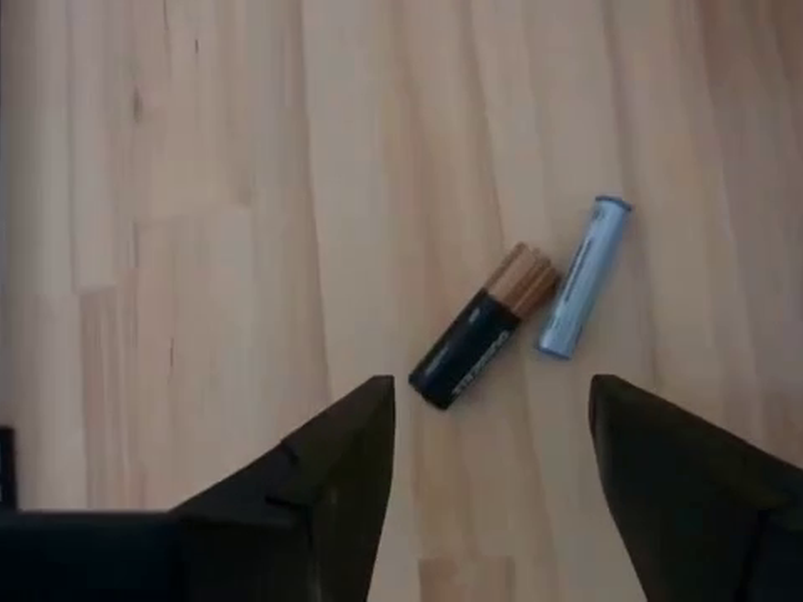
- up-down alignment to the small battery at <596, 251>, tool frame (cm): up by 2
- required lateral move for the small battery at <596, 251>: right
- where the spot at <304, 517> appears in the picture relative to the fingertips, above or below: below
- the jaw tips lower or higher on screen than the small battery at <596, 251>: lower
